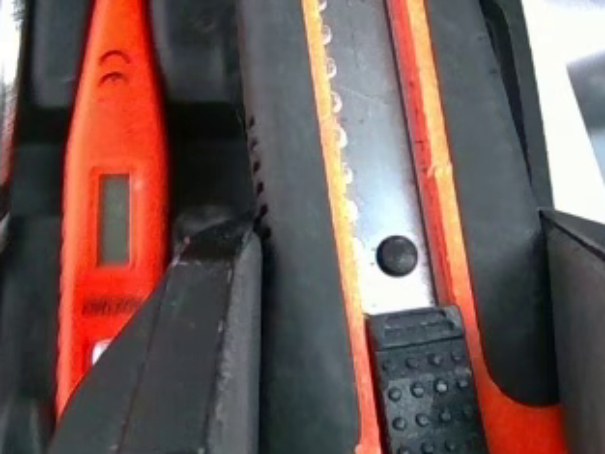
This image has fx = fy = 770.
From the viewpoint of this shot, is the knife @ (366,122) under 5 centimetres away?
no

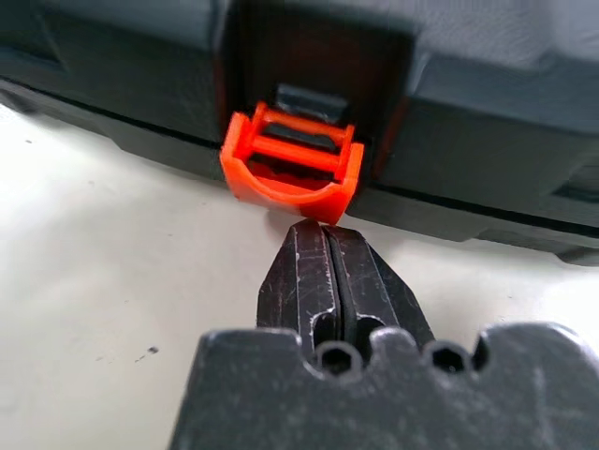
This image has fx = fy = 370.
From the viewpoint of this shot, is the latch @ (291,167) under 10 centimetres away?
yes

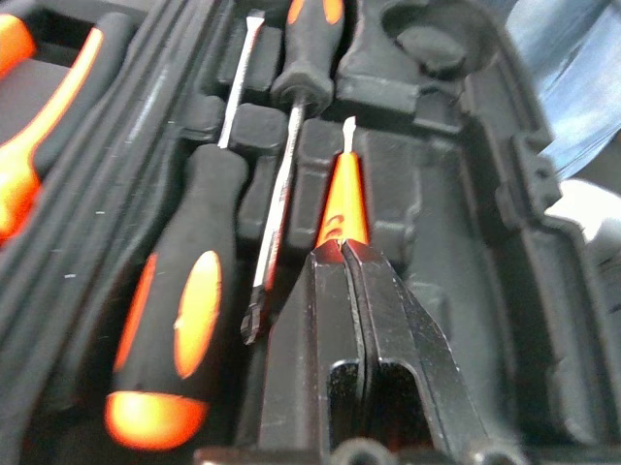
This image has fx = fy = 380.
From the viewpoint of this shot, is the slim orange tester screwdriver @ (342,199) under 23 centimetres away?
yes

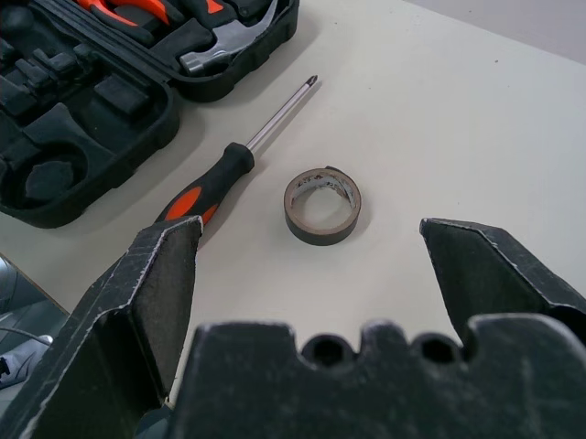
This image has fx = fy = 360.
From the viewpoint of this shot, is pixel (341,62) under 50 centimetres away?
yes

